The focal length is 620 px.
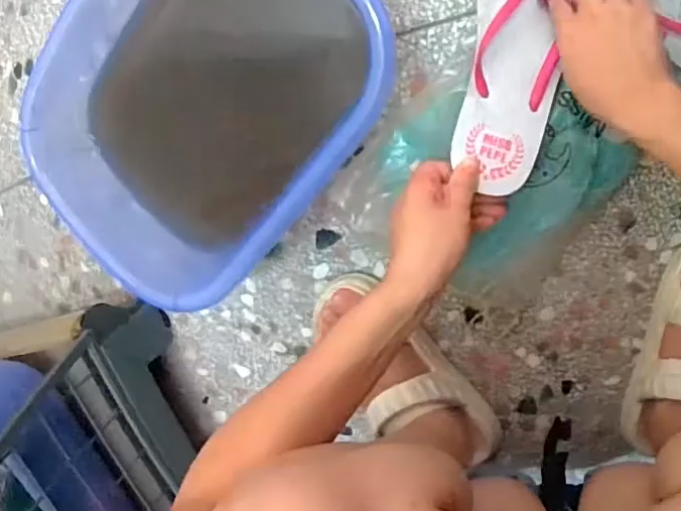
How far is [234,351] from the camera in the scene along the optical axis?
27.91 inches

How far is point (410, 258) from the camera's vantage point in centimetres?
43.3

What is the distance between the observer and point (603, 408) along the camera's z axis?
62.1cm

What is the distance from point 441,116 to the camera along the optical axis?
0.509 metres

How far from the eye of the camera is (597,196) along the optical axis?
0.507 meters

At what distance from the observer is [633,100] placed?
37.1cm

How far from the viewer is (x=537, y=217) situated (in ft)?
1.713

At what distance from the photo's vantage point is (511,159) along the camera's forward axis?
0.478 metres

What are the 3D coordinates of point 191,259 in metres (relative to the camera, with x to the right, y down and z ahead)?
(-0.148, 0.007, 0.599)

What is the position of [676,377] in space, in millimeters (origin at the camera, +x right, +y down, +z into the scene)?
(295, 119, 494)

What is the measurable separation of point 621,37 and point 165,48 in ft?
1.559

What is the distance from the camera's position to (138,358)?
646 millimetres

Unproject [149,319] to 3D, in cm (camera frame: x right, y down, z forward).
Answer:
(-21.5, 7.3, 66.6)
